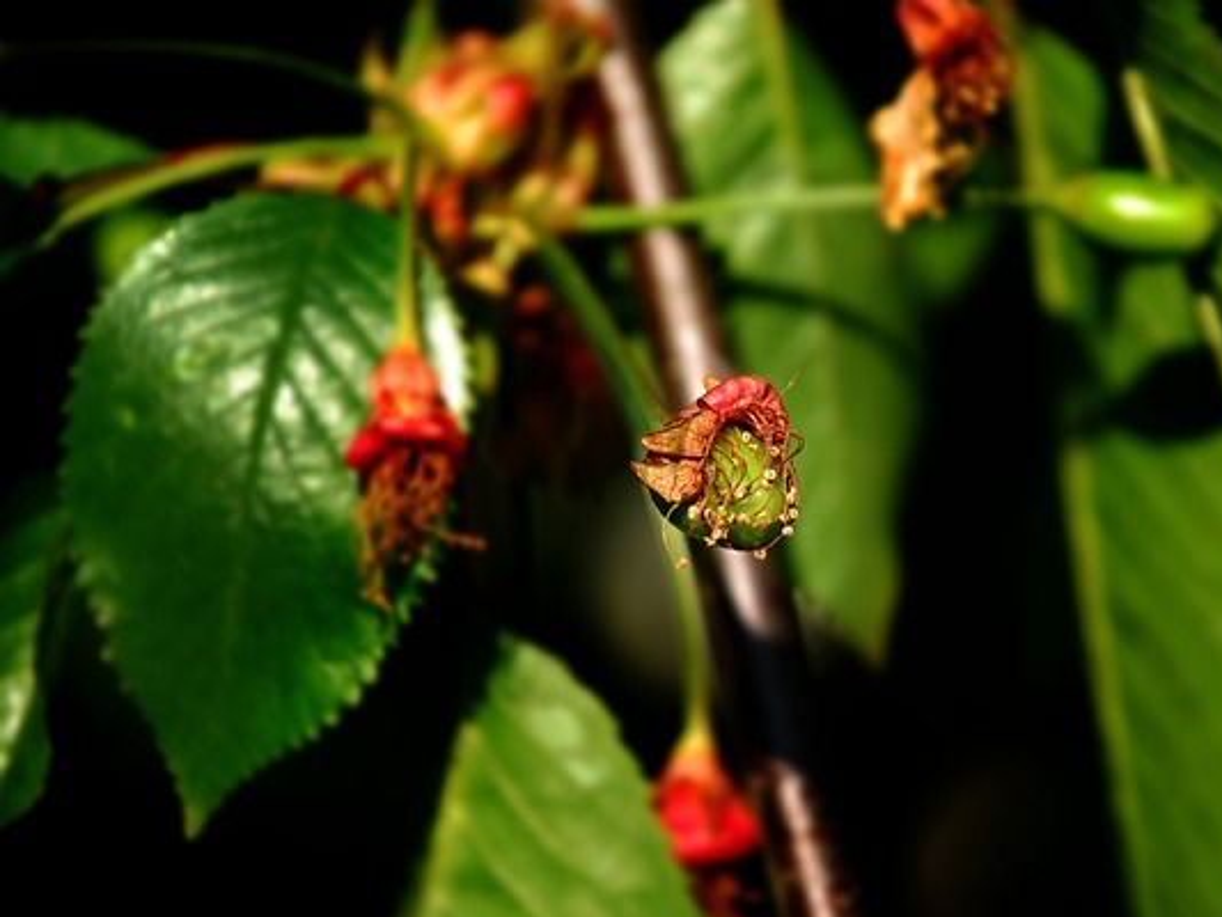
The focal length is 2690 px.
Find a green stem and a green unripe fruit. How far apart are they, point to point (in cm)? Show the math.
Green stem: at (207, 168), depth ≈ 20.3 cm
Green unripe fruit: at (1138, 212), depth ≈ 20.5 cm
Difference in the image plane ≈ 7.1 cm
Depth difference = 20.5 - 20.3 = 0.2 cm
Straight-line distance = √(difference in the image plane² + depth difference²) = √(7.1² + 0.2²) = 7.1 cm
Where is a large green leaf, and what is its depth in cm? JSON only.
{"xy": [235, 475], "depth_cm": 18.9}
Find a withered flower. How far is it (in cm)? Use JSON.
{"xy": [404, 468], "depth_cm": 19.1}
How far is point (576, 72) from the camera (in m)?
0.234
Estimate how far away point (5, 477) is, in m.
0.211
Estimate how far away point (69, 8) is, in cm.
23.7
